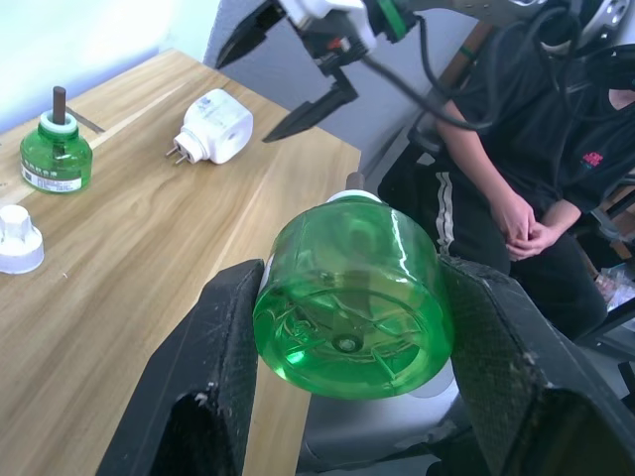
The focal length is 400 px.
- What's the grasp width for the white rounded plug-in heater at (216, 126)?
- About 64 millimeters
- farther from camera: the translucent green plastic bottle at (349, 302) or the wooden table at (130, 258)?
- The wooden table
